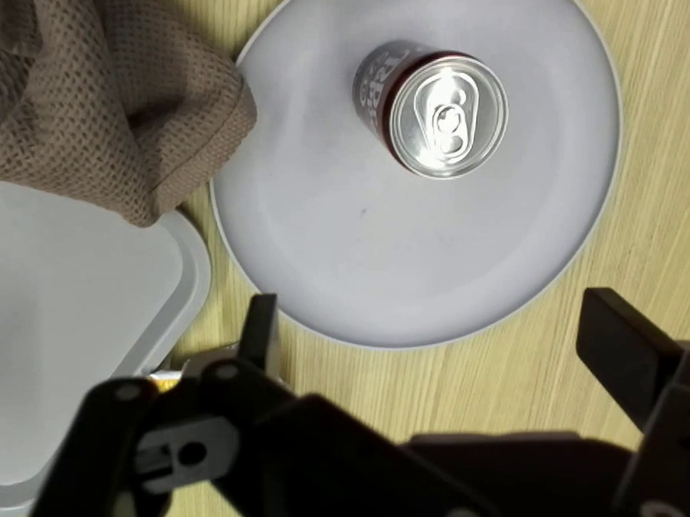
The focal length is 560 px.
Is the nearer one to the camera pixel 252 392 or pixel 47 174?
pixel 252 392

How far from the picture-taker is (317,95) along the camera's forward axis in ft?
1.107

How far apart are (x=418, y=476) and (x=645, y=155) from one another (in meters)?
0.381

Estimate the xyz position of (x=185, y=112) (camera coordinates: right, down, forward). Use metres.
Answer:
(-0.084, -0.077, 0.291)

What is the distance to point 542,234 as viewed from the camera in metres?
0.399

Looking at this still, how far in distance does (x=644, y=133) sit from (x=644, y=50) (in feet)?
0.179

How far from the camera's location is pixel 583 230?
39.7 cm

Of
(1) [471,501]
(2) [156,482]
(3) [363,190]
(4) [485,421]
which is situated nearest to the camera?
(1) [471,501]

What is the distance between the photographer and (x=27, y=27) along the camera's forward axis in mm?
270

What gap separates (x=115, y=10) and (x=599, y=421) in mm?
484

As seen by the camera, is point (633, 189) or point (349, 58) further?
point (633, 189)

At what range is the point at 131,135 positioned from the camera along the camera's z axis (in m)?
0.271

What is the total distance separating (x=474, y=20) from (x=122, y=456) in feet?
1.042

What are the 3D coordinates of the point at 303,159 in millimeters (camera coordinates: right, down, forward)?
(-26, -63, 353)

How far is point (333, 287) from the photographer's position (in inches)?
15.60

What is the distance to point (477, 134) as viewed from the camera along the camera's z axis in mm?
255

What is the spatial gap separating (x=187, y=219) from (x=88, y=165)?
9.1 cm

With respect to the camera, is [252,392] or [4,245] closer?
[252,392]

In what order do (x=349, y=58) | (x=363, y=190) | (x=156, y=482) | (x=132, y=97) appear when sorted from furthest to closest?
(x=363, y=190)
(x=349, y=58)
(x=132, y=97)
(x=156, y=482)

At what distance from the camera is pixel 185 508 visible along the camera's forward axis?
1.558ft

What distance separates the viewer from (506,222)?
1.289 ft

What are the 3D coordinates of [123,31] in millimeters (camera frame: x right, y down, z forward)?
(-110, -113, 272)

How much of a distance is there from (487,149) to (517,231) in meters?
0.153
